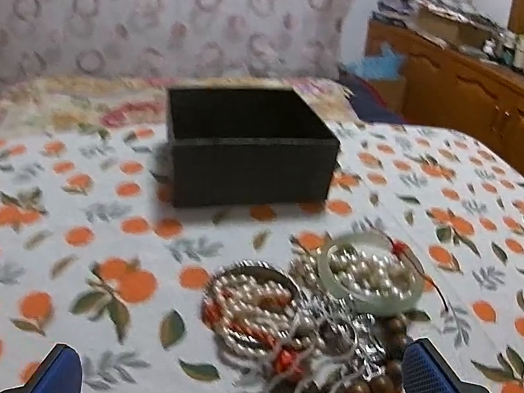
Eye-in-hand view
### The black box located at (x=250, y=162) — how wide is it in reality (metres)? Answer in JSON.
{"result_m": 0.126}

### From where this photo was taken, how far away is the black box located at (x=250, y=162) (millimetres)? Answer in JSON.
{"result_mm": 288}

